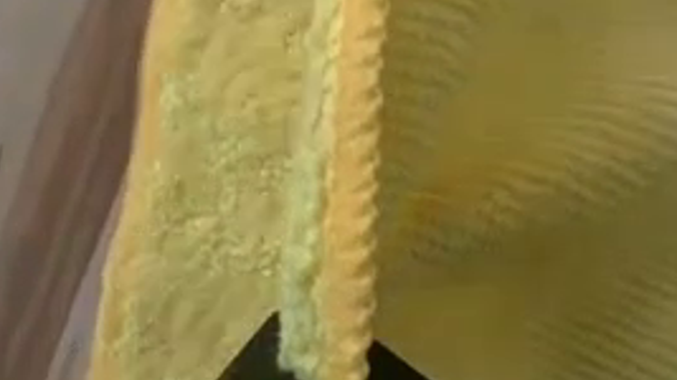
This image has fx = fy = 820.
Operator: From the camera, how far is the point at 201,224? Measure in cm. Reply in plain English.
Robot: The camera is 13.3 centimetres from the point at 201,224.
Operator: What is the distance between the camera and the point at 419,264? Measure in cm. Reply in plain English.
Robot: The depth is 12.1 centimetres.
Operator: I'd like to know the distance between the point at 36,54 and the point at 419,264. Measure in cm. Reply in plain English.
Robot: That's roughly 7.4 centimetres.
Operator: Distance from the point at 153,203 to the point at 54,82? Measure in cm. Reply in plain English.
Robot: Approximately 2.8 centimetres.
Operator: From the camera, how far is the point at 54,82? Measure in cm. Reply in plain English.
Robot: Estimated at 13.7 centimetres.
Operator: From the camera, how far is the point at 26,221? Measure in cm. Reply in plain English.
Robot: 14.3 centimetres or so.
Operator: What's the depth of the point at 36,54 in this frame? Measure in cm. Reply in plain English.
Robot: 13.7 centimetres, roughly.
